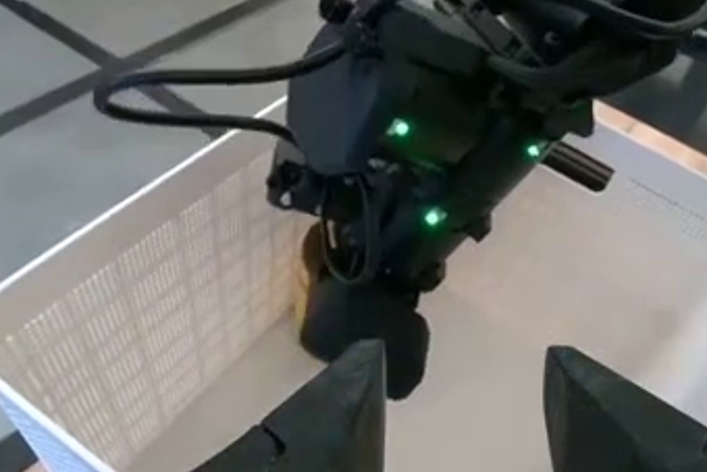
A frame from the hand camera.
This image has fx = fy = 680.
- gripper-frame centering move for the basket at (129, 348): left by 17.0 centimeters and down by 11.8 centimeters
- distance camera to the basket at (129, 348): 37.5 centimeters
